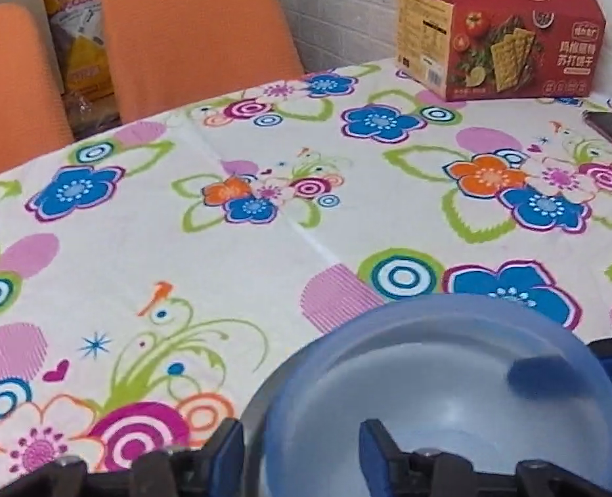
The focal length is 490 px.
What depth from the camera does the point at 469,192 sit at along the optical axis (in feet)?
1.143

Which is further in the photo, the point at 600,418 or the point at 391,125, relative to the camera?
the point at 391,125

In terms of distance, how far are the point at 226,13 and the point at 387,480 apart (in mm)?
928

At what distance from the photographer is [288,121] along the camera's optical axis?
446 millimetres

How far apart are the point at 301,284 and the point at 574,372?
0.175 metres

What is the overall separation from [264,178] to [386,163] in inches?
3.79

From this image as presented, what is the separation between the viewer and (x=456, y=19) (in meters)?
0.421

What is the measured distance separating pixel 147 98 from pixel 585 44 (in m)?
0.701

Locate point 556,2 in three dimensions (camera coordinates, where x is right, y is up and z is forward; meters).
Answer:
(0.269, 0.280, 0.439)

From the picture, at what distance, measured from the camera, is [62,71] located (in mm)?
1007

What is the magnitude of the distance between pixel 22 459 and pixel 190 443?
8.8cm

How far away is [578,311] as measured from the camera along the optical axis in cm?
25.3

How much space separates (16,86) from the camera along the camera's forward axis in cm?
68.0

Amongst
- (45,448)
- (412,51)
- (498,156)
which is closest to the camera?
(45,448)

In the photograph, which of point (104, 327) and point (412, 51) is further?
point (412, 51)

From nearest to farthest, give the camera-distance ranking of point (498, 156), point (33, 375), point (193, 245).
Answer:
1. point (33, 375)
2. point (193, 245)
3. point (498, 156)

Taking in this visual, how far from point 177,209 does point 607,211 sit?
0.326 m

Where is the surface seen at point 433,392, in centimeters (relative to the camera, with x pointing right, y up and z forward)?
(4.0, -4.5, 14.6)

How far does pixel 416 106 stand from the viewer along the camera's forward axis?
47.0cm

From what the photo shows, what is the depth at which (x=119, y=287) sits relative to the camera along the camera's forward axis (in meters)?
0.282

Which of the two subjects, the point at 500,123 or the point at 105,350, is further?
the point at 500,123

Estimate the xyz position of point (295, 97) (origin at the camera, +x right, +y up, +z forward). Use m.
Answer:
(-0.011, 0.156, 0.489)

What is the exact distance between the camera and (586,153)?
0.405 meters
